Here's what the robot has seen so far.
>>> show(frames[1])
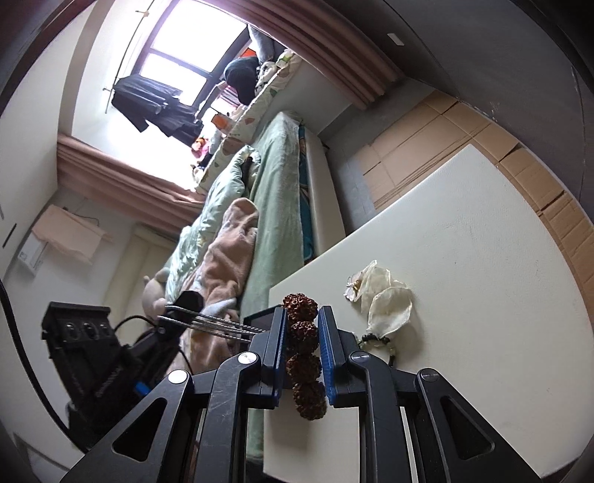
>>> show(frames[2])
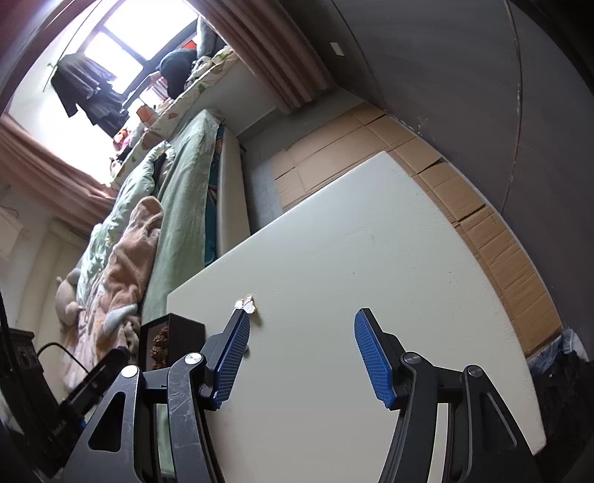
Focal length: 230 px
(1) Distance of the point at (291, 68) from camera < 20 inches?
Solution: No
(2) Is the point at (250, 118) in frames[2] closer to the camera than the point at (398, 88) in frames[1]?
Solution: No
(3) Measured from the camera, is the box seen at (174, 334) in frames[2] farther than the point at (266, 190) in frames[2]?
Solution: No
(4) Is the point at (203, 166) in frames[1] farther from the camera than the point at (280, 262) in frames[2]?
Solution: Yes
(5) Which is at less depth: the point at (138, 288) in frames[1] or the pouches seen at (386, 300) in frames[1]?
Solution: The pouches seen at (386, 300) in frames[1]
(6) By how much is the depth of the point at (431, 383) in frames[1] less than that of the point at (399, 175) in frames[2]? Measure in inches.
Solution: 6.4 inches
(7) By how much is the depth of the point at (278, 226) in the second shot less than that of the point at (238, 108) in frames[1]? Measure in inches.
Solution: 64.6 inches
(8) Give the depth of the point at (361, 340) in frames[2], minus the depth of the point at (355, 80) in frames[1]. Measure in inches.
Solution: -38.9 inches
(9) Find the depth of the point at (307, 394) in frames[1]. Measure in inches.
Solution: Approximately 3.9 inches
